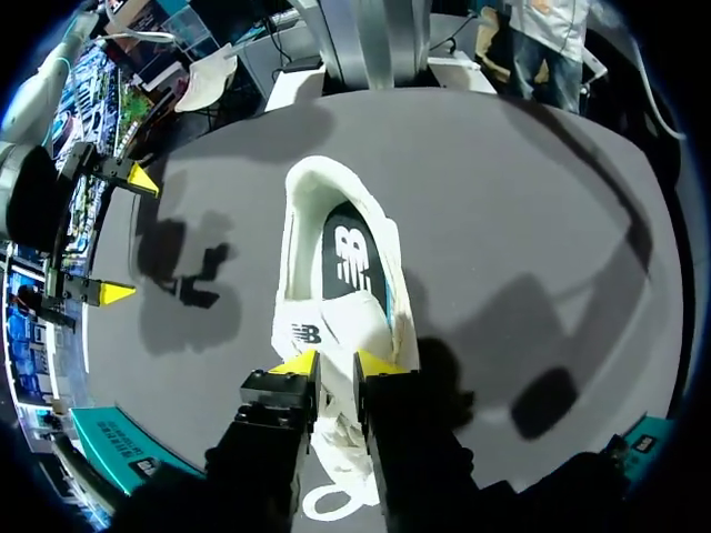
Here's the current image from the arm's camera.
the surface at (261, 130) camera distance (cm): 32.8
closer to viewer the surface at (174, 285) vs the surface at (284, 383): surface at (284, 383)
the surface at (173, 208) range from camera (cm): 32.9
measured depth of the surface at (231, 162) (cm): 32.1
